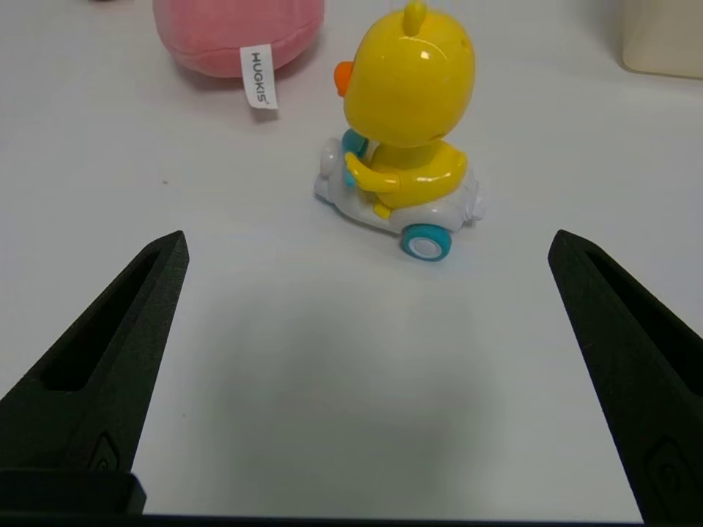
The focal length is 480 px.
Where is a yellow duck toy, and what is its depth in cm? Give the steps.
Pixel: (405, 85)
Endpoints: (346, 115), (469, 100)
Size in the image = √((469 − 346)² + (115 − 100)²) = 124 px
True size ≈ 5.0 cm
Depth = focal length × true size ÷ size in the image = 480 × 5.0 ÷ 124 = 19.4 cm
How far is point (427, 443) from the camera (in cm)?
21.0
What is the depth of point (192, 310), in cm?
25.8
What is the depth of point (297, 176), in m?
0.301
